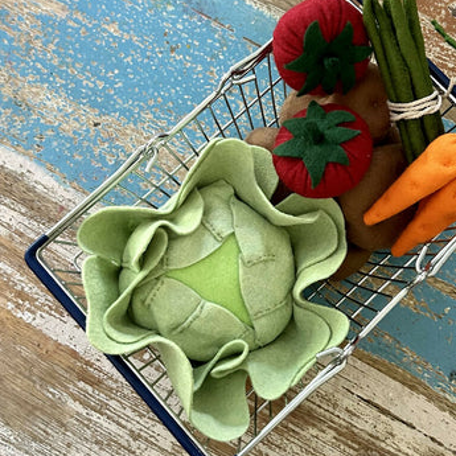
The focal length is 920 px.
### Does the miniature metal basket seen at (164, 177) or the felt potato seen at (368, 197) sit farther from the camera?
the miniature metal basket

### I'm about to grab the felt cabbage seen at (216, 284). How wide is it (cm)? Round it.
approx. 13cm

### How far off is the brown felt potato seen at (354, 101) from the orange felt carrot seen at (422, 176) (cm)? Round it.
approx. 5cm

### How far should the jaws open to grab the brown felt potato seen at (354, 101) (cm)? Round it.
approx. 5cm

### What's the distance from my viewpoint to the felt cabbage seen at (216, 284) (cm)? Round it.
approx. 40cm

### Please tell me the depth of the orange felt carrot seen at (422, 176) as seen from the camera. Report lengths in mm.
approx. 393mm

